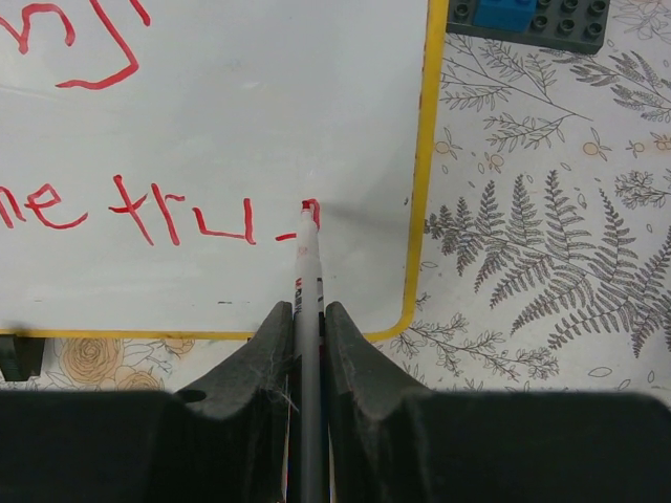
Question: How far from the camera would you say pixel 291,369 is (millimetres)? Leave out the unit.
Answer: 115

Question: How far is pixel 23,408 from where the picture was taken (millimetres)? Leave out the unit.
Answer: 32

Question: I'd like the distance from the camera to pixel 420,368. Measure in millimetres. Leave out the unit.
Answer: 261

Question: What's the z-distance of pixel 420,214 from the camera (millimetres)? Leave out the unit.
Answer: 187

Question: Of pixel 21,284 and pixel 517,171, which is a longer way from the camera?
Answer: pixel 517,171

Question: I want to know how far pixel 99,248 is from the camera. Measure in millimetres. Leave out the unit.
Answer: 207

